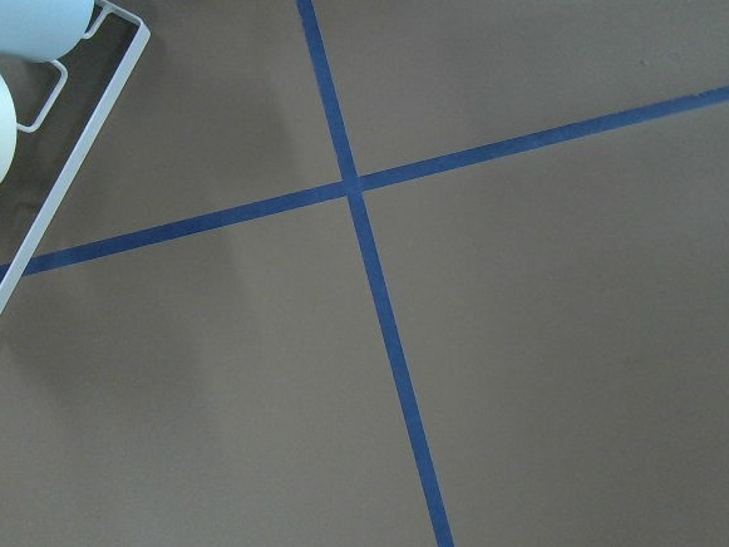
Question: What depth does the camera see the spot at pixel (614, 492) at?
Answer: 35.8 cm

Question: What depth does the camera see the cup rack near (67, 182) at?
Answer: 35.8 cm

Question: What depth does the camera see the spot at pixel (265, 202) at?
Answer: 36.2 cm

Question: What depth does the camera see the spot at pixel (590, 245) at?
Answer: 36.7 cm

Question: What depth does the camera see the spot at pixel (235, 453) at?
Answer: 35.2 cm

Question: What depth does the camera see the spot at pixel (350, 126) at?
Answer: 36.7 cm

